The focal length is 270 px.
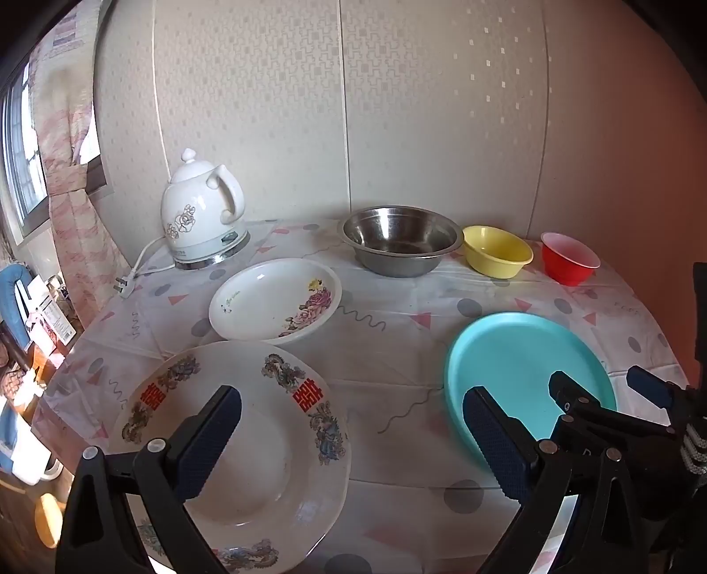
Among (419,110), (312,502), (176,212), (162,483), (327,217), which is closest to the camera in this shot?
(162,483)

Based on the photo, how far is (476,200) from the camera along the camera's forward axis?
18.36 inches

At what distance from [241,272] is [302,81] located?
1.152 ft

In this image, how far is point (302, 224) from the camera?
1.641 ft

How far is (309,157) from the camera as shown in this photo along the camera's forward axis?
0.438 m

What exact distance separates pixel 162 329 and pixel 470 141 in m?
0.577

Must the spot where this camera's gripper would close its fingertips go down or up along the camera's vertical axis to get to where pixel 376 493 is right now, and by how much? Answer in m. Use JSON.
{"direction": "down", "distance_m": 0.094}

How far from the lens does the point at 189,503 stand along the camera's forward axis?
136 millimetres

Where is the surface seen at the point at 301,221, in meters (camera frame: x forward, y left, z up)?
(0.512, 0.100, 0.172)

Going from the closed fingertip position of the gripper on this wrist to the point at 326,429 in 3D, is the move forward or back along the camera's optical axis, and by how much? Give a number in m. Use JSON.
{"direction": "forward", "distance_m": 0.038}

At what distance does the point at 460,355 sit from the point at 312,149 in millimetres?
419

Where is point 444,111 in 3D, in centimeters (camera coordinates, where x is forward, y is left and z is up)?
(36.2, -16.2, 34.5)

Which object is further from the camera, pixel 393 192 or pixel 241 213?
pixel 393 192

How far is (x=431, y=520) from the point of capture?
0.136 metres

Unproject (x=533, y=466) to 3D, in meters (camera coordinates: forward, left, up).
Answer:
(0.056, -0.053, -0.046)

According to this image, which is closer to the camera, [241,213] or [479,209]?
[241,213]

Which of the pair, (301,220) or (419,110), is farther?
(301,220)

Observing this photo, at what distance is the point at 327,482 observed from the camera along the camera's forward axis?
0.461 feet

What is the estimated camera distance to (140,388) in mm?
181

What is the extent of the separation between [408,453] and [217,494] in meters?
0.149

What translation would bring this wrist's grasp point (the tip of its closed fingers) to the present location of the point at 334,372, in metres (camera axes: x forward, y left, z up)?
(0.111, 0.015, -0.024)

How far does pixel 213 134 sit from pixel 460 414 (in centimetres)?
59.1

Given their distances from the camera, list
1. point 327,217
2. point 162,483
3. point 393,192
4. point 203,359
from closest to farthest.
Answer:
1. point 162,483
2. point 203,359
3. point 393,192
4. point 327,217

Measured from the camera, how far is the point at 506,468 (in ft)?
0.219

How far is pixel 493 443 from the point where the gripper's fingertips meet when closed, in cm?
7.4

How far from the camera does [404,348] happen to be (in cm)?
26.1

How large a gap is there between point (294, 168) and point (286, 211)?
0.303 feet
